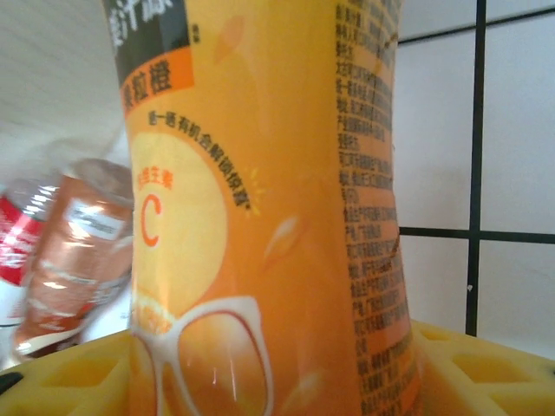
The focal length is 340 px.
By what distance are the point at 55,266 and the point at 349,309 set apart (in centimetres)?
19.2

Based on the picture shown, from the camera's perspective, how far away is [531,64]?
0.146 meters

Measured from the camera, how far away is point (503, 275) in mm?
134

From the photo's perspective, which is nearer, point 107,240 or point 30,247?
point 107,240

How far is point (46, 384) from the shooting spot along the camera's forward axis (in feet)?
0.198

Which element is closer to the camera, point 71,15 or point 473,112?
point 473,112

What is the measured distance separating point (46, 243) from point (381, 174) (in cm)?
19.9

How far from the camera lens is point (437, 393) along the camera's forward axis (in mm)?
63

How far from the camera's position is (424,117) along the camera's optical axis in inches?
6.45

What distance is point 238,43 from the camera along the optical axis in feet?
0.165

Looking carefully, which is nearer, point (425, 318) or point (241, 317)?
point (241, 317)

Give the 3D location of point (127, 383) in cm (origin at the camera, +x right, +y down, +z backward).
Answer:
(-2.8, 3.1, -6.2)

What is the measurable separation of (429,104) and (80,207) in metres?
0.184

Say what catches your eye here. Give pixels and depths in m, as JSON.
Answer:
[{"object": "orange-labelled plastic bottle", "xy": [261, 217], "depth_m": 0.052}]

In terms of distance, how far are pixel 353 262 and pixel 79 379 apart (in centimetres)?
6.1

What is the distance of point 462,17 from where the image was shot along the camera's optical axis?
6.51 inches

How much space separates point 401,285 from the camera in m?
0.065

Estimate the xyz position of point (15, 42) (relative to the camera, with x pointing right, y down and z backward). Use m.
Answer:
(-0.158, -0.102, -0.204)
